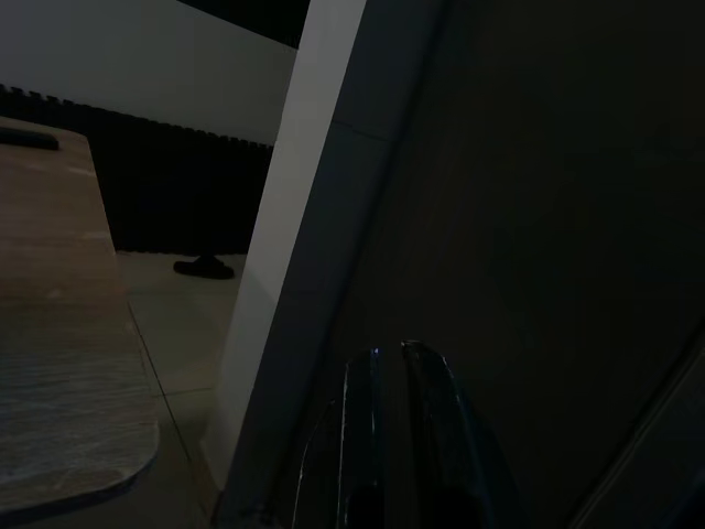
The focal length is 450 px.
Q1. Is the point at (660, 408) farther from the camera than the point at (334, 153), or is it the other way around?
A1. The point at (334, 153).

Q2. How much distance separates the camera from the point at (399, 126)?
A2. About 64.5 centimeters.

Q3. Measured from the camera, is the point at (195, 485) farther than the point at (58, 479)? Yes or no?
A3. Yes.

Q4. Can you tell how far the point at (372, 83) is from the camera?
A4. About 59.3 centimeters.

